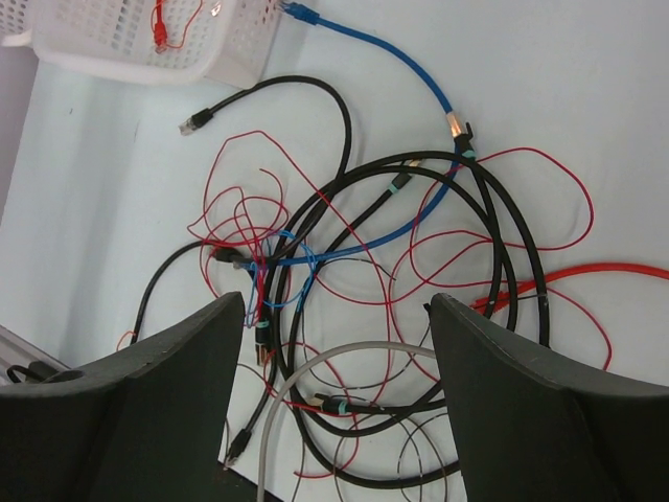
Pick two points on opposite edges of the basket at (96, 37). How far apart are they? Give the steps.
Actual size ~ 24.9 cm
Edges: (33, 43), (270, 43)
Size in the image = 270 - 33 = 237 px
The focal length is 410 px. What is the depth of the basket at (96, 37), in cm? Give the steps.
Depth = focal length * actual size / size in the image = 410 * 24.9 / 237 = 43.1 cm
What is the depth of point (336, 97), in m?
0.369
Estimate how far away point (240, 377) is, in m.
0.411
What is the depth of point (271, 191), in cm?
41.1
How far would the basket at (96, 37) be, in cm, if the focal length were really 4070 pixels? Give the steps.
Depth = focal length * actual size / size in the image = 4070 * 24.9 / 237 = 427.6 cm
